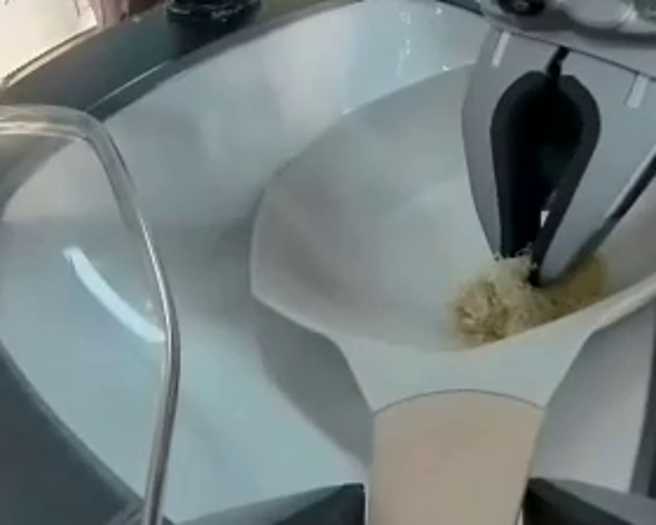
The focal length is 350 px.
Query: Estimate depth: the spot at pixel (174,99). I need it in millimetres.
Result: Roughly 212mm from the viewpoint.
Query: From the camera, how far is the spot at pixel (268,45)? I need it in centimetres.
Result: About 24.4cm.
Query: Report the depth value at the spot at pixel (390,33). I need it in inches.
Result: Roughly 12.0in from the viewpoint.
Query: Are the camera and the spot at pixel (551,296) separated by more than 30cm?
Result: no
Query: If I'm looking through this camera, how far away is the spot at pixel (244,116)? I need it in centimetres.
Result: Depth: 25.0cm.
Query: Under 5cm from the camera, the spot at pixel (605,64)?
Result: no
